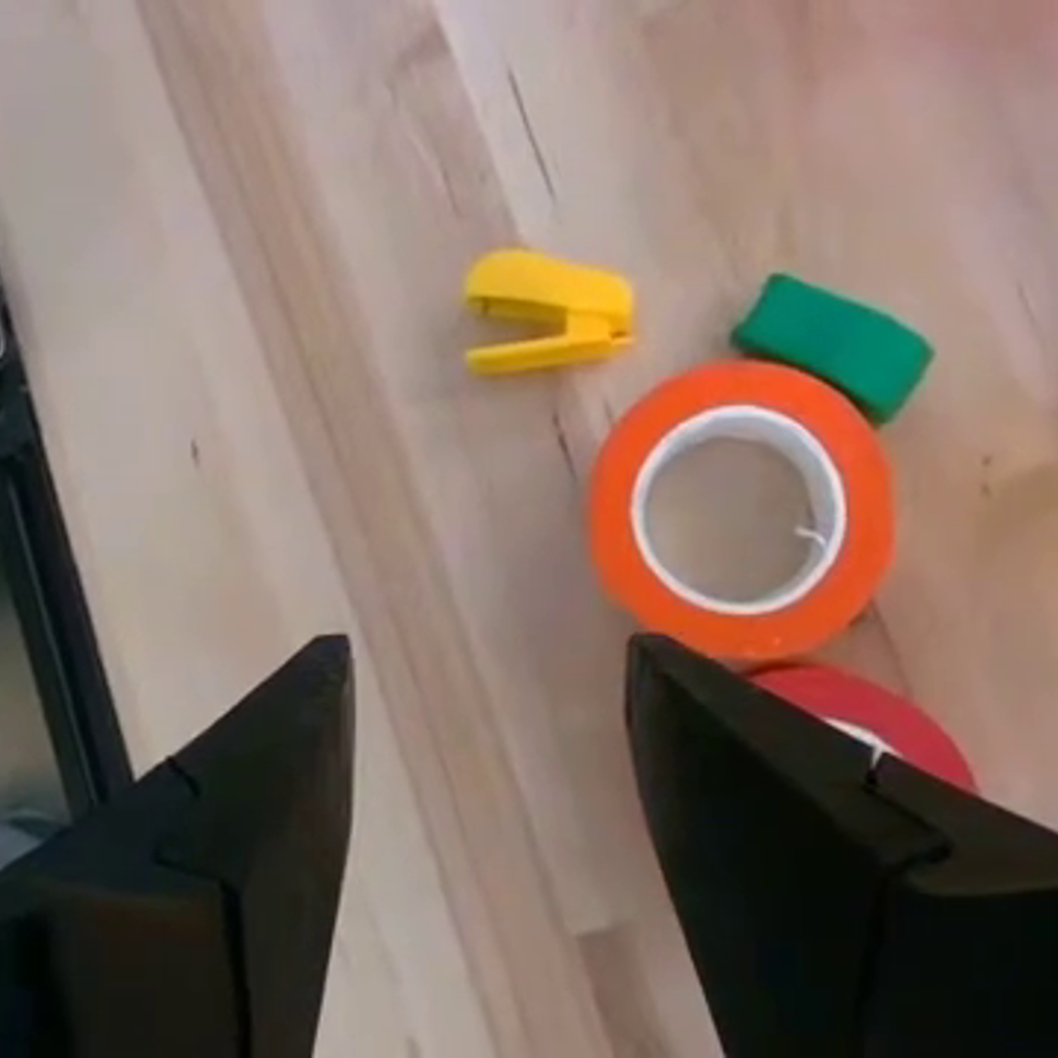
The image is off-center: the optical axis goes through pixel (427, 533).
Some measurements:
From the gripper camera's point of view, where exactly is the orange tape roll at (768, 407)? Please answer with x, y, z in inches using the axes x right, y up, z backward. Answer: (2.8, 0.9, -7.7)
